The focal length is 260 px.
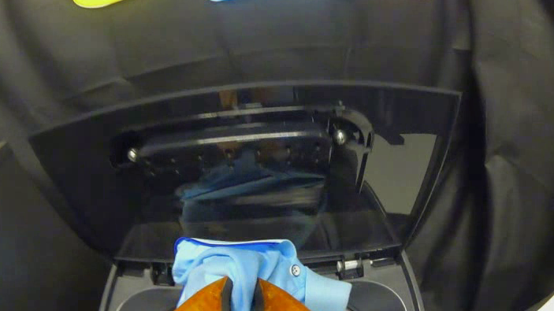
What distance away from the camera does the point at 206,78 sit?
63.5 centimetres

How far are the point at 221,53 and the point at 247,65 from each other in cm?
7.6

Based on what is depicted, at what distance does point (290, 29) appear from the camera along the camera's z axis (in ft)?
1.895

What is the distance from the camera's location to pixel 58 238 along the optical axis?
21.9cm

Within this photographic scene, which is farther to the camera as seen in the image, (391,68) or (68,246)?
(391,68)

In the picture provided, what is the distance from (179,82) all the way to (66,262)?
563 mm

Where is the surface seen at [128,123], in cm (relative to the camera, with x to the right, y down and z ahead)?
(-11.0, -3.1, 17.1)

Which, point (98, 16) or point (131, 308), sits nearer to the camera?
point (131, 308)

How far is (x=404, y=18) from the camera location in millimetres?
564

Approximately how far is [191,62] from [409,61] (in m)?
0.610

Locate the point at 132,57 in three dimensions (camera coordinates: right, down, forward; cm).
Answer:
(-37.5, -31.7, 57.0)

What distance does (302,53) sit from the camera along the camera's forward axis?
2.016 feet

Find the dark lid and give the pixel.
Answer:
(69, 183)

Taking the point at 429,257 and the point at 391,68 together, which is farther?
the point at 429,257

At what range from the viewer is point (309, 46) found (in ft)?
1.984

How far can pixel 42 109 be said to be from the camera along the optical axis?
21.03 inches

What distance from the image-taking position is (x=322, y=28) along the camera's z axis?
22.79 inches

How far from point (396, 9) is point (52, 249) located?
0.925m

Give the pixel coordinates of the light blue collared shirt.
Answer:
(249, 269)
